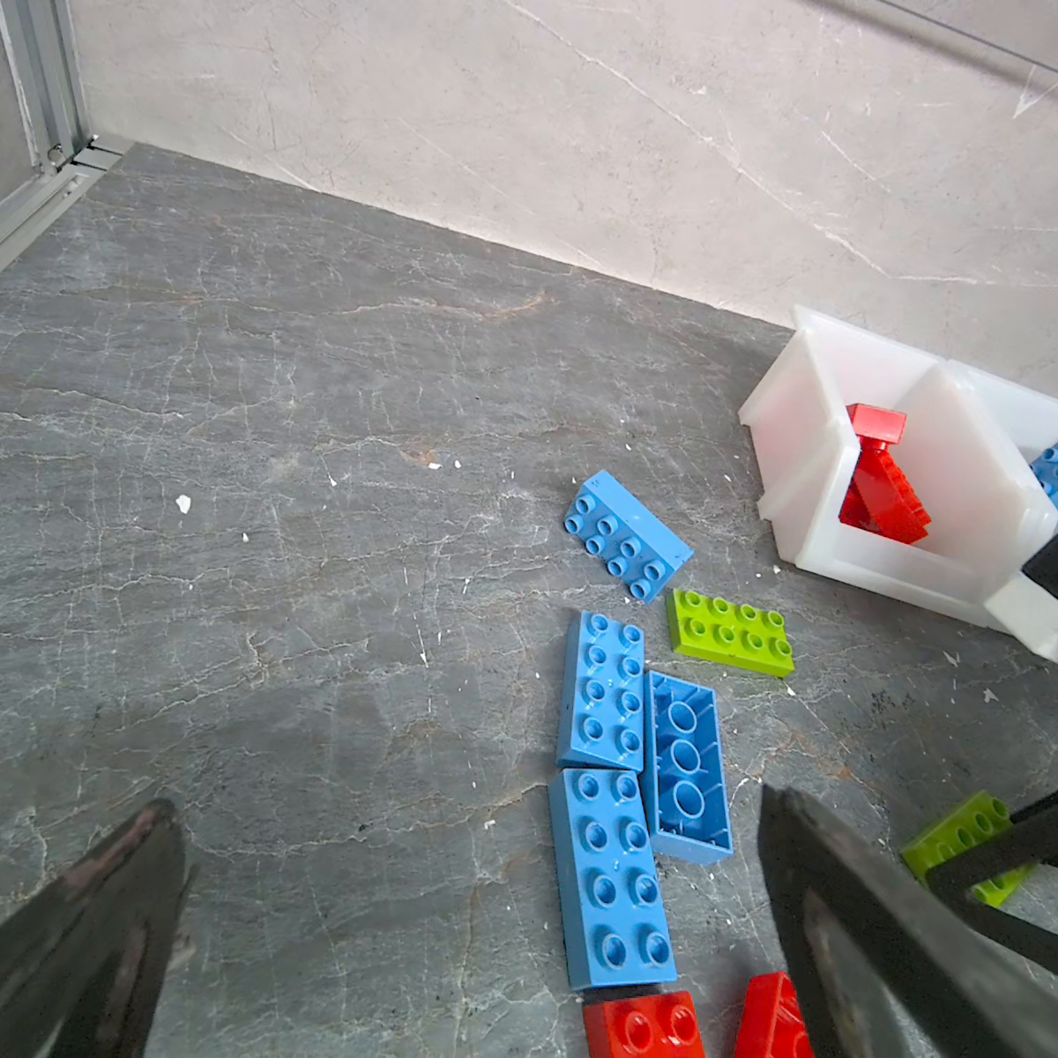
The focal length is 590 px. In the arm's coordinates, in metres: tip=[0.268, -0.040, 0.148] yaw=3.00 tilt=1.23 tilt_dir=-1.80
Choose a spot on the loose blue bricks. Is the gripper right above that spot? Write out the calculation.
Loose blue bricks: pixel (605, 697)
Going straight down, the gripper lands at: (373, 976)
Error right in the image ~ 0.088 m
Error up in the image ~ 0.090 m
Image right, in the arm's axes = (cos(yaw), sin(yaw)) = (cos(3.00), sin(3.00)) = (-0.990, 0.141)
Image up, in the arm's axes = (-sin(yaw), cos(yaw)) = (-0.141, -0.990)
Move = error right * image right + error up * image up = 0.088 * (-0.990, 0.141) + 0.090 * (-0.141, -0.990) = (-0.100, -0.077) m
New position = tip + move = (0.268, -0.040) + (-0.100, -0.077) = (0.168, -0.117) m
Distance to move = sqrt((-0.100)**2 + (-0.077)**2) = 0.126 m
Lined up (within 0.02 m)? 0.126 >= 0.02, so no
